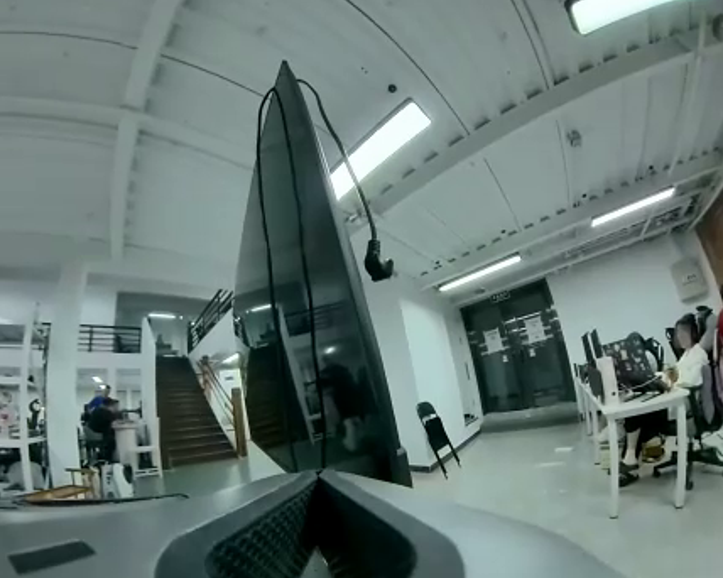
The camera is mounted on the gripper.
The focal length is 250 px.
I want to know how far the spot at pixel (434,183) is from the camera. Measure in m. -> 2.14
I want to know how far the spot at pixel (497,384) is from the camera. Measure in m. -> 4.80
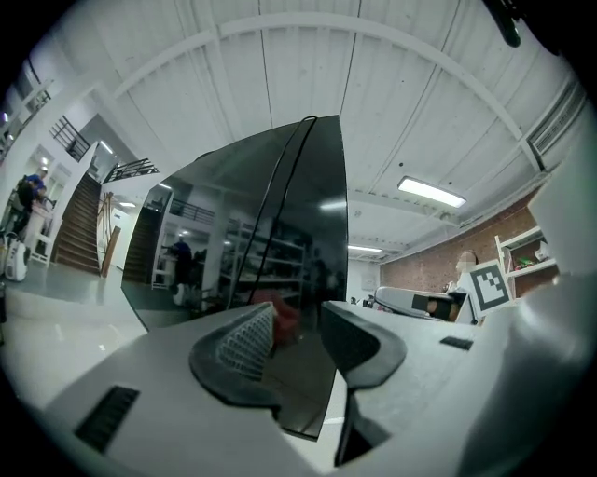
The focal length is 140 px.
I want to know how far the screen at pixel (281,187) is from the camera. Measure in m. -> 0.27
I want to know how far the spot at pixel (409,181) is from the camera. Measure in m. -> 1.30
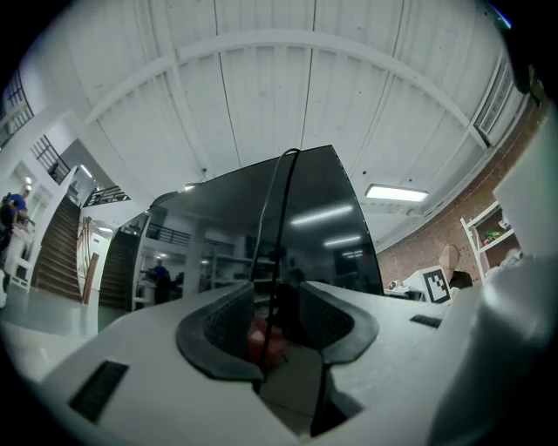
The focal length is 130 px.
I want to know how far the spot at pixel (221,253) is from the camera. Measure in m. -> 0.18
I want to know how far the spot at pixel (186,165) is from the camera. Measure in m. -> 1.47
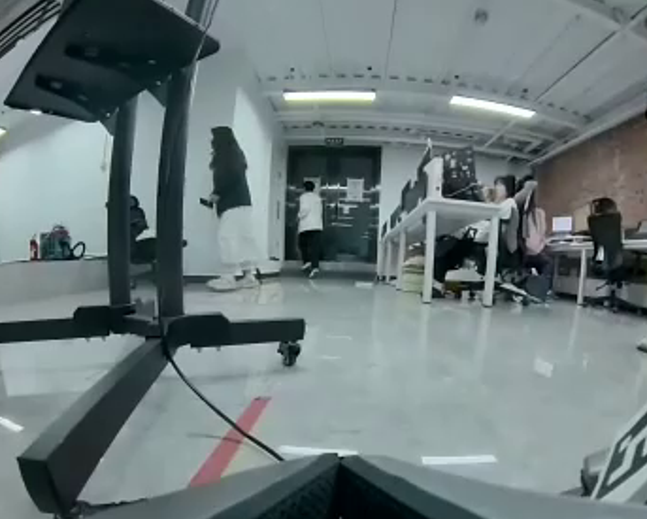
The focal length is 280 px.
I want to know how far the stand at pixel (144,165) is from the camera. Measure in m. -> 3.27
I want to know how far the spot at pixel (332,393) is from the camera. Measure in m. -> 0.49
